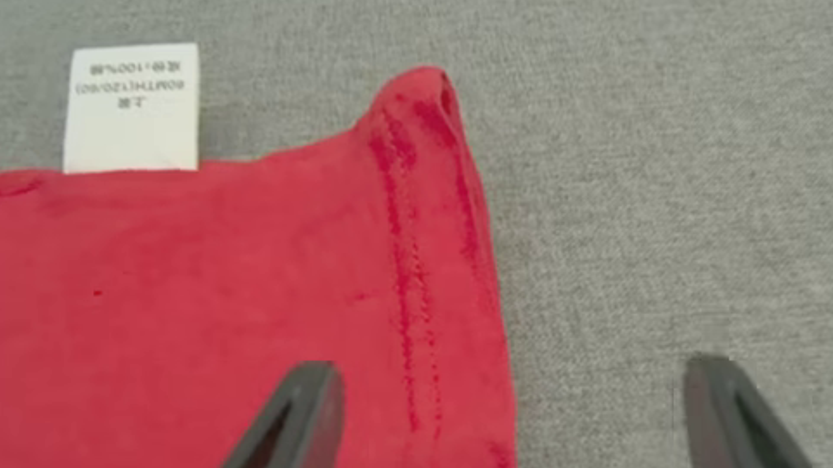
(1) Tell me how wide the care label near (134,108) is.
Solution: 2.7 cm.
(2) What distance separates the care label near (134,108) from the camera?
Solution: 17.7 cm.
